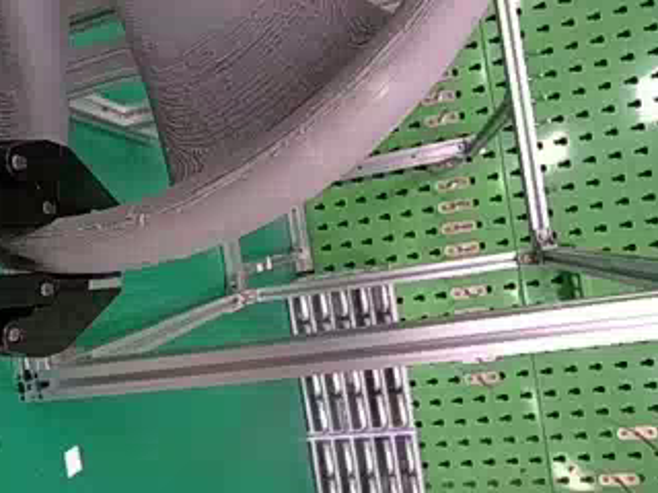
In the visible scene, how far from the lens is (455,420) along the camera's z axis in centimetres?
105.0

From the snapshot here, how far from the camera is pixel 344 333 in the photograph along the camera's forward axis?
0.25 meters

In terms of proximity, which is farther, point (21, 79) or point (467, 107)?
point (467, 107)

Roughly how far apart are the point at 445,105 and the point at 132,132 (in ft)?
2.56

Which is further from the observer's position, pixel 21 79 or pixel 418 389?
pixel 418 389

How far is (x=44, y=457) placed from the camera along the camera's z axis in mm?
284

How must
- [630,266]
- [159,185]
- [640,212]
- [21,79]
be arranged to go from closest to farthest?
[21,79], [630,266], [159,185], [640,212]

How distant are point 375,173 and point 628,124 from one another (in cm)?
53.9

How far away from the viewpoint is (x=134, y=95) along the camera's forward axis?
1.603 ft

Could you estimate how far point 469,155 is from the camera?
0.97 metres

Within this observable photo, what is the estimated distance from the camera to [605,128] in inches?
38.77

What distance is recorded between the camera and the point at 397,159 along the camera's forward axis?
102.0cm

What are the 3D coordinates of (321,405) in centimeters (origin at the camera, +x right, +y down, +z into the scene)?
(-1.7, 33.8, 93.7)

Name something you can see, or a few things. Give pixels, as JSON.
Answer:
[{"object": "wheel", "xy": [274, 171]}]

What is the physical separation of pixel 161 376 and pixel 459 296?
875mm

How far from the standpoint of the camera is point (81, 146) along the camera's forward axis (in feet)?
1.28

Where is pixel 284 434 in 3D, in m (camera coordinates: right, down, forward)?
(-0.082, 0.345, 0.804)

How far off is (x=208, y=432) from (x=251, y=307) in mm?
265
